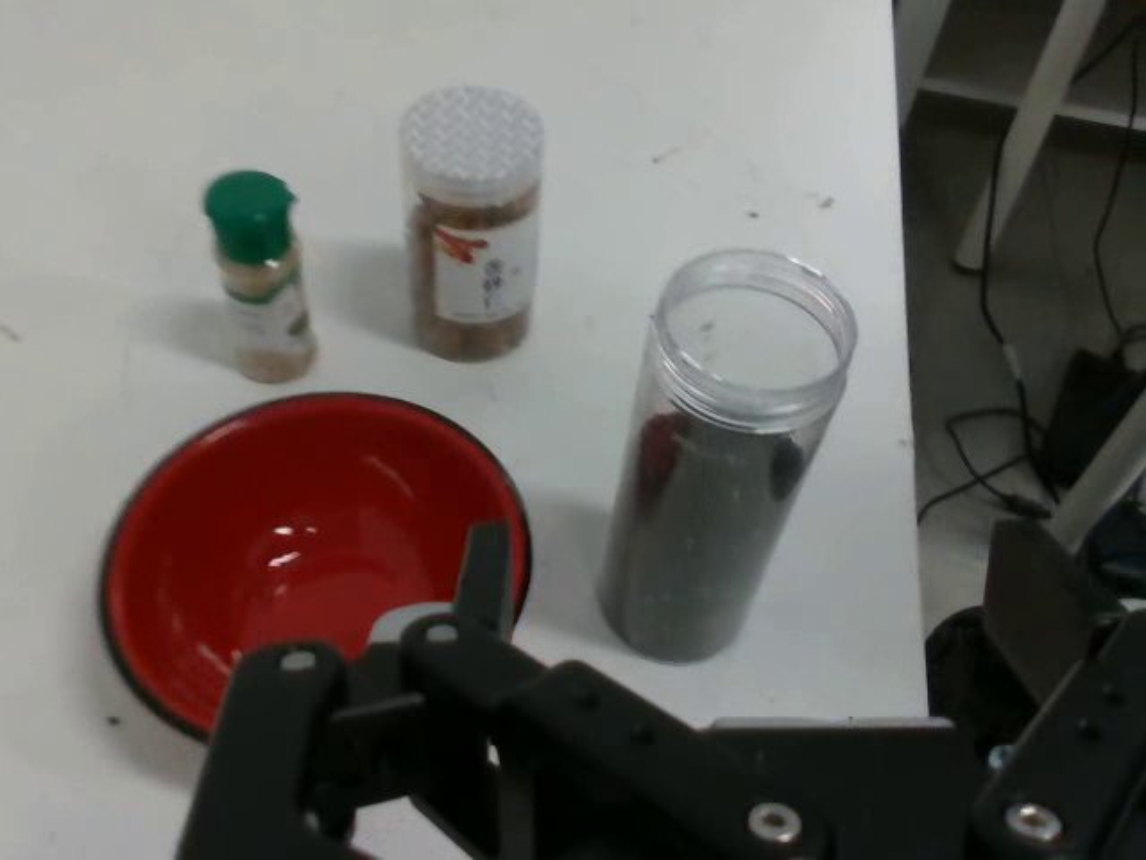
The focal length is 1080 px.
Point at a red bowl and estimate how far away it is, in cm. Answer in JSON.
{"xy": [312, 515], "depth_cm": 46.0}
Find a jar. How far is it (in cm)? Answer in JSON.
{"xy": [471, 138], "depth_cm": 46.8}
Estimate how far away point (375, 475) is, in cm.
45.8
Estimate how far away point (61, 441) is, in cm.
49.8
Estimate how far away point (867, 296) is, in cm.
59.2
